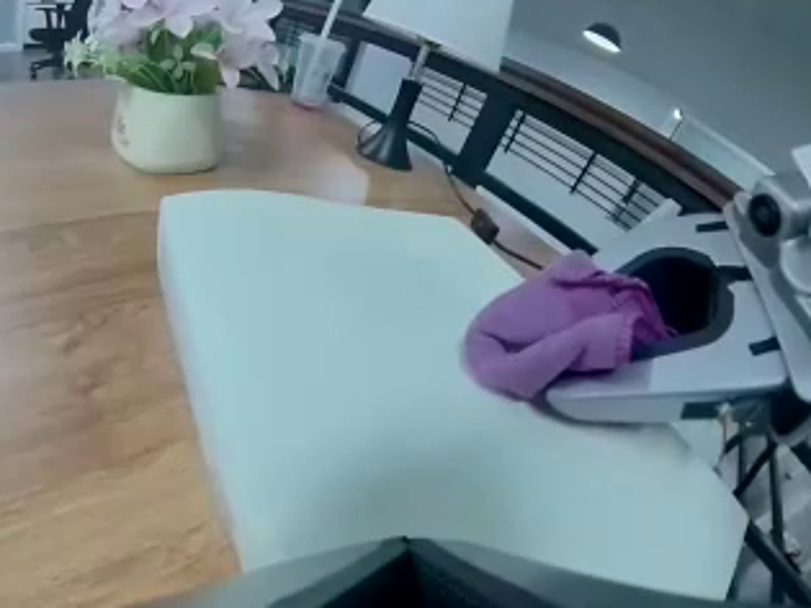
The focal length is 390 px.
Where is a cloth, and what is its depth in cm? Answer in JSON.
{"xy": [570, 320], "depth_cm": 15.6}
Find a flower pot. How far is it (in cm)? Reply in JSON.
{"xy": [163, 132], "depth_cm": 30.5}
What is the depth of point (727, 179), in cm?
46.5
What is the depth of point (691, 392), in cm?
13.2
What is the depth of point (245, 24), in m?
0.254
